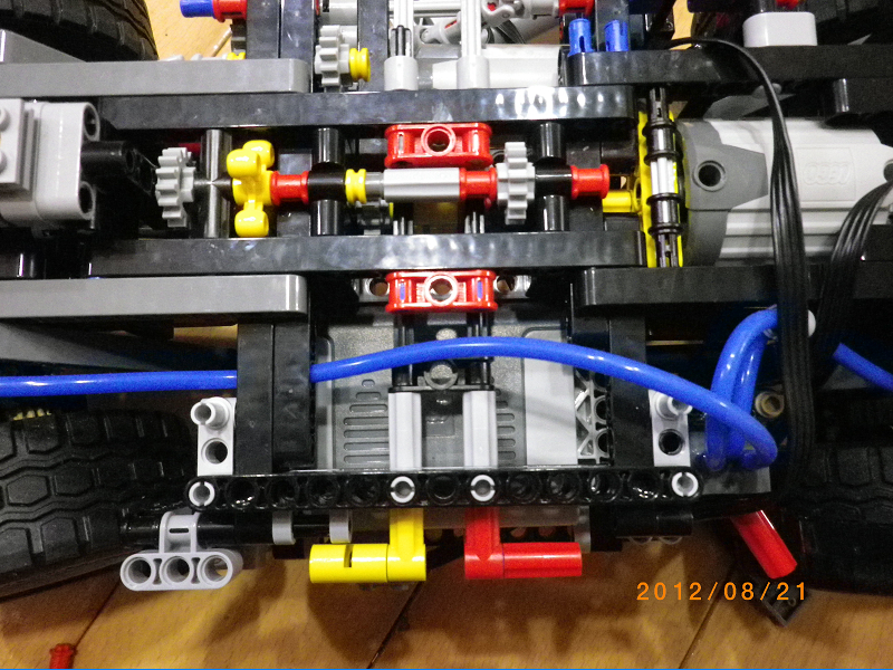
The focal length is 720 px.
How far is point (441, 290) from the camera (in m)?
0.15
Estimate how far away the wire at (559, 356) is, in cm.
14.3
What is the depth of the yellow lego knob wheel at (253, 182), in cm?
15.7
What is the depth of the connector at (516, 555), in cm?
15.4
